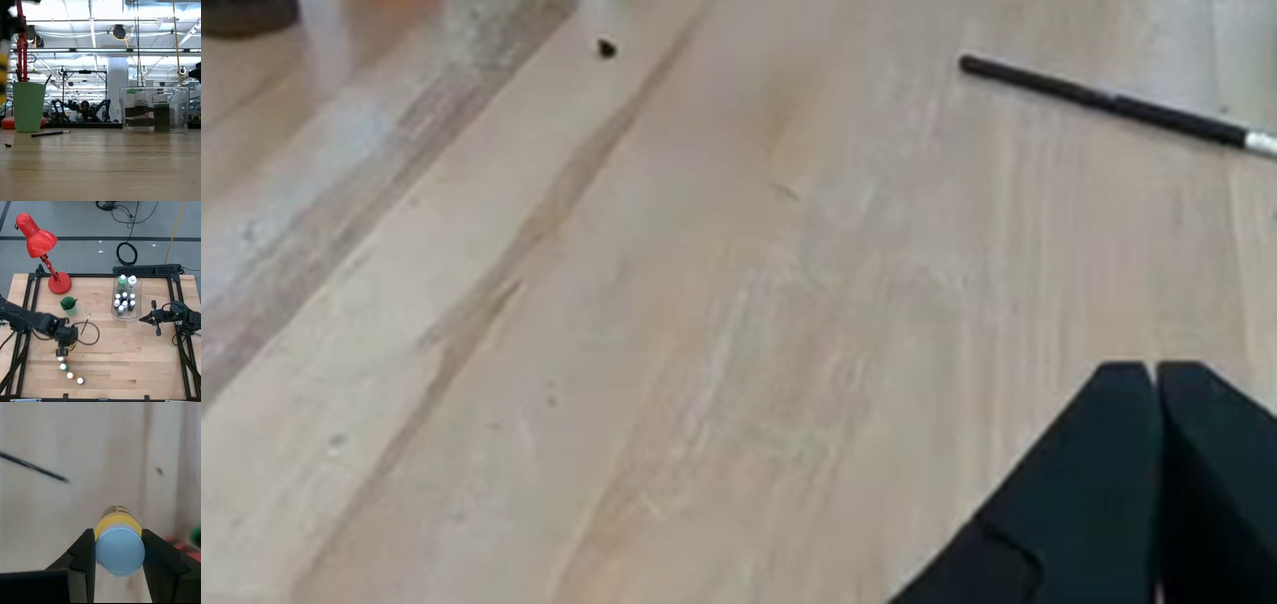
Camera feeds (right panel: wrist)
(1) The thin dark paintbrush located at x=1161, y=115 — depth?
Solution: ~40.2 cm
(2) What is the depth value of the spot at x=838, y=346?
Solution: ~32.5 cm
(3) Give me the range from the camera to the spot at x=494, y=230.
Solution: ~37.5 cm
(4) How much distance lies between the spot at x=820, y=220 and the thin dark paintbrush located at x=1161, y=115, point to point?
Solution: ~12.5 cm
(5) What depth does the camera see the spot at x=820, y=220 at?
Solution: ~37.0 cm
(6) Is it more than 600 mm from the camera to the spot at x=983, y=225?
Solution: No
